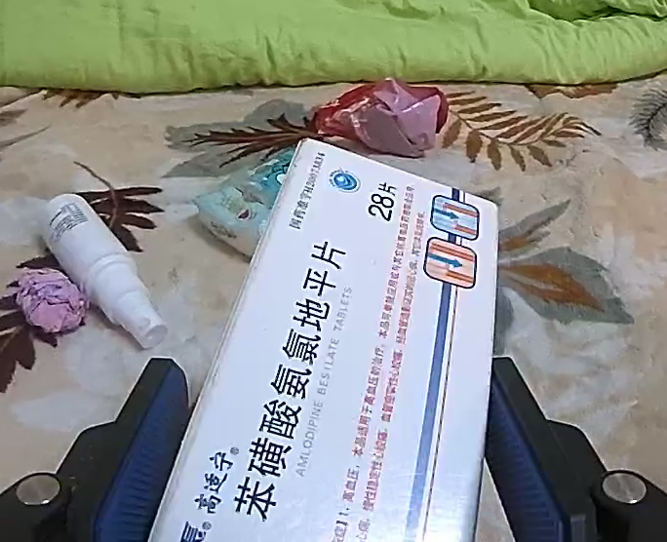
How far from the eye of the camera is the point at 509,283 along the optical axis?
0.943ft

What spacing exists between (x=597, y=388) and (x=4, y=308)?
25.7 cm

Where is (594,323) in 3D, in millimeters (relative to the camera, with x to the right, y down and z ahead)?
(120, 26, 259)

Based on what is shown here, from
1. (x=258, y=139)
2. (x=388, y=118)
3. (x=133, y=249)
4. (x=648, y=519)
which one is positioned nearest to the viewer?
(x=648, y=519)

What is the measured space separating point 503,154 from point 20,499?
39.0 cm

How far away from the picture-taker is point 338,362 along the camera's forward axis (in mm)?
107

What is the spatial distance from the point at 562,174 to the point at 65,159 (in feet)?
1.050

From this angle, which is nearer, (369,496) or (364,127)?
(369,496)

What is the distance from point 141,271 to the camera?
0.282m

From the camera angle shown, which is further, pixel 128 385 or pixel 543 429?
pixel 128 385

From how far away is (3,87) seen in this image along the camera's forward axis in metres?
0.445

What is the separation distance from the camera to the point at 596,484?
78mm

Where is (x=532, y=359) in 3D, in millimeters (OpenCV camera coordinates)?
(83, 38, 241)

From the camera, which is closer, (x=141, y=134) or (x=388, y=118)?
(x=388, y=118)

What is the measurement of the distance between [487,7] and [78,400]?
57.4cm

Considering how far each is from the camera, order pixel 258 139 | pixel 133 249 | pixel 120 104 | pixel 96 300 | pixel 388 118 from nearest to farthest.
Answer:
pixel 96 300 → pixel 133 249 → pixel 388 118 → pixel 258 139 → pixel 120 104

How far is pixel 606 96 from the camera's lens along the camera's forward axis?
52.6 centimetres

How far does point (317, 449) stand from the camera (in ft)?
0.316

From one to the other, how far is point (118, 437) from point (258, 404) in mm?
24

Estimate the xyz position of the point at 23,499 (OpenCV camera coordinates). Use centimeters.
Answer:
(-4.4, 3.4, 7.4)

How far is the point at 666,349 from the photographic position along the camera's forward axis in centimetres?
24.1

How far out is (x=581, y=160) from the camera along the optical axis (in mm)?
368

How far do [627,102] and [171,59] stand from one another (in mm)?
427
